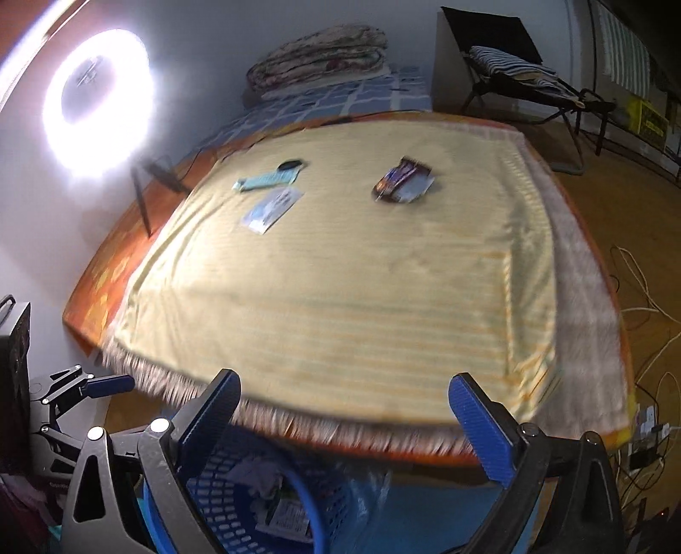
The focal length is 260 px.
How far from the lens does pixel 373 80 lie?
0.91 m

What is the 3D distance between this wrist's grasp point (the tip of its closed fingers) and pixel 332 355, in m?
0.07

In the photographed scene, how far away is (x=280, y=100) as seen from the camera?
3.290 ft

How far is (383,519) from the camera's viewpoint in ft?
1.07

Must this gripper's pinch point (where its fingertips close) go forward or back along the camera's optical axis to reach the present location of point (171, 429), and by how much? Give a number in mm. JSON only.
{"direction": "back", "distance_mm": 66}

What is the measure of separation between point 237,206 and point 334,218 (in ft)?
0.56

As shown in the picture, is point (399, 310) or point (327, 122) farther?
point (327, 122)

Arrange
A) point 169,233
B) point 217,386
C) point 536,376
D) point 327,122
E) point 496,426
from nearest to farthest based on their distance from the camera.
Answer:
point 496,426, point 217,386, point 536,376, point 169,233, point 327,122

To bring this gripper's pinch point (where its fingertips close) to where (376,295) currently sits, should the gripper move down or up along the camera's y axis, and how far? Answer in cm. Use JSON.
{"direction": "up", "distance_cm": 3.7}

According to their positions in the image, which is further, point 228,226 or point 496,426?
point 228,226

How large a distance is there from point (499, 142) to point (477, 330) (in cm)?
36.6

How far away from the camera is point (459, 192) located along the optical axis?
10.69 inches

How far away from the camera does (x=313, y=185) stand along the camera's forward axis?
0.33m

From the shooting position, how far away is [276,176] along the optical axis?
36.7 cm

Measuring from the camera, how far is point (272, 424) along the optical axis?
0.593ft

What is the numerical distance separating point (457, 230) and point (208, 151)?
0.81 m

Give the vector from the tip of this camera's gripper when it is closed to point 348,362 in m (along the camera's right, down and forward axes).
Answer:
(0.004, 0.013, 0.064)

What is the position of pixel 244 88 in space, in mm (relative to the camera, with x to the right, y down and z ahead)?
(-552, -1177, 1053)

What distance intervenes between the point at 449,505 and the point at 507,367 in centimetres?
34.6

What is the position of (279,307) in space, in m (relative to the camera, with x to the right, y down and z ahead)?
(-0.057, 0.010, 0.234)

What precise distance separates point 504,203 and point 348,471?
466 mm

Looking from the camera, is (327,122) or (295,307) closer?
(295,307)

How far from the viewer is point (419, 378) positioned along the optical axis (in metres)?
0.17

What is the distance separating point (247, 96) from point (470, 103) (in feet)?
3.99

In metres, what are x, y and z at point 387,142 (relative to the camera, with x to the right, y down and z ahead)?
(0.074, -0.247, 0.366)

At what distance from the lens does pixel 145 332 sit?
10.30 inches

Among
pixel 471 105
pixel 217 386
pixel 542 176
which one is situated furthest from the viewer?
pixel 471 105
